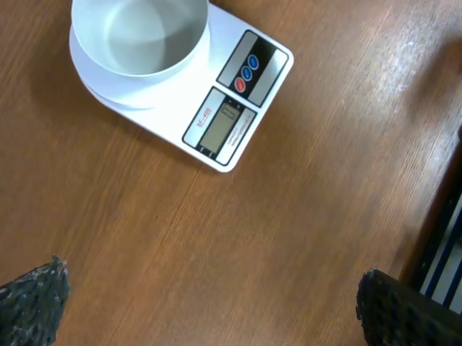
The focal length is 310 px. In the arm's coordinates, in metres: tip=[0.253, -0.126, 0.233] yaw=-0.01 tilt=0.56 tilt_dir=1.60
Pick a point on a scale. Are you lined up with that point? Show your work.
Scale: at (201, 109)
Going straight down, the gripper lands at: (222, 227)
Error right in the image ≈ -0.022 m
Error up in the image ≈ 0.124 m
Image right, in the arm's axes = (cos(yaw), sin(yaw)) = (cos(-0.01), sin(-0.01)) = (1.000, -0.010)
Image up, in the arm's axes = (-sin(yaw), cos(yaw)) = (0.010, 1.000)
Move = error right × image right + error up × image up = -0.022 × (1.000, -0.010) + 0.124 × (0.010, 1.000) = (-0.021, 0.124) m
Goal = tip + move = (0.253, -0.126) + (-0.021, 0.124) = (0.232, -0.002) m
Length of the move = √((-0.021)² + 0.124²) = 0.126 m
Lined up (within 0.02 m)? 0.126 ≥ 0.02, so no
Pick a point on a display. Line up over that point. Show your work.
Display: at (227, 115)
Going straight down, the gripper lands at: (222, 227)
Error right in the image ≈ 0.005 m
Error up in the image ≈ 0.118 m
Image right, in the arm's axes = (cos(yaw), sin(yaw)) = (cos(-0.01), sin(-0.01)) = (1.000, -0.010)
Image up, in the arm's axes = (-sin(yaw), cos(yaw)) = (0.010, 1.000)
Move = error right × image right + error up × image up = 0.005 × (1.000, -0.010) + 0.118 × (0.010, 1.000) = (0.006, 0.118) m
Goal = tip + move = (0.253, -0.126) + (0.006, 0.118) = (0.259, -0.008) m
Length of the move = √(0.006² + 0.118²) = 0.118 m
Lined up already (within 0.02 m)? 0.118 ≥ 0.02, so no
